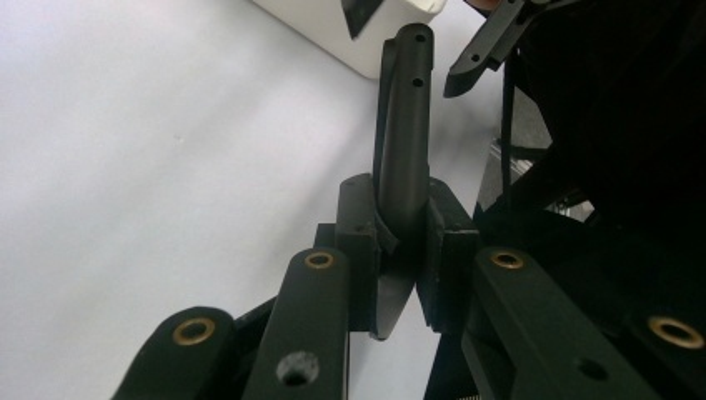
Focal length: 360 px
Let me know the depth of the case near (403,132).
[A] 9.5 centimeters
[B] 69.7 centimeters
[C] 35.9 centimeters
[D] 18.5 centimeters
[A] 9.5 centimeters
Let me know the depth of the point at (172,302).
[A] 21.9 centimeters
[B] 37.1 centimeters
[A] 21.9 centimeters
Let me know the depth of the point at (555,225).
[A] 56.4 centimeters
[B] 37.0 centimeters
[B] 37.0 centimeters
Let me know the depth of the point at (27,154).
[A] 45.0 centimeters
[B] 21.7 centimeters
[B] 21.7 centimeters
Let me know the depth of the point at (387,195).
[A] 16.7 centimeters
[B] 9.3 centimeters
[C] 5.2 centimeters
[B] 9.3 centimeters
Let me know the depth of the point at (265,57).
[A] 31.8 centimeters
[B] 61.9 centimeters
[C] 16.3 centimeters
[A] 31.8 centimeters
